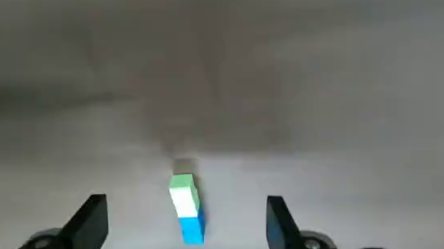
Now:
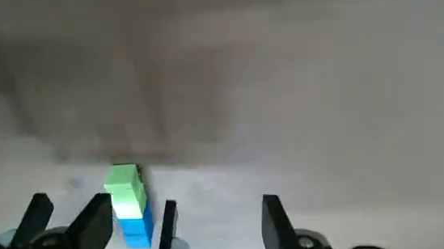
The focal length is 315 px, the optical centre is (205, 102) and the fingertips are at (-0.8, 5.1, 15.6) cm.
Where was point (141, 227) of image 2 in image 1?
[196, 224]
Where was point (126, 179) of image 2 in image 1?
[185, 184]
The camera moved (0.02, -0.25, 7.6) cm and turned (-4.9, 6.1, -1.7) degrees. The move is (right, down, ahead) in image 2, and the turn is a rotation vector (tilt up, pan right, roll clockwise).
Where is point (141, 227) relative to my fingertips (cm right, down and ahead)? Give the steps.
Match in image 1: (196, 224)
Lens distortion: small
With the camera's turn undone = (196, 224) rotated by (4.9, -6.1, 1.7) degrees = (160, 194)
Parallax in y = 194 - 227 = -33 px
Pixels from centre = 194 - 102 = 92 px
Depth = (focal length * move down - pixels from centre * move ahead) / parallax = (315 * (-0.25) - 92 * 7.6) / (-33) = (-78.75 - 699.2) / (-33) = -777.95 / (-33) = 23.6 cm
Right of the camera = (x - centre x) * depth / focal length = (141 - 205) * 23.6 / 315 = -4.8 cm
Down from the camera = (y - centre y) * depth / focal length = (227 - 102) * 23.6 / 315 = 9.4 cm
Offset = (right, down, depth) - fingertips = (-4.8, 9.4, 23.6) - (-0.8, 5.1, 15.6) = (-4.0, 4.3, 8.0) cm
Between the fingers? no
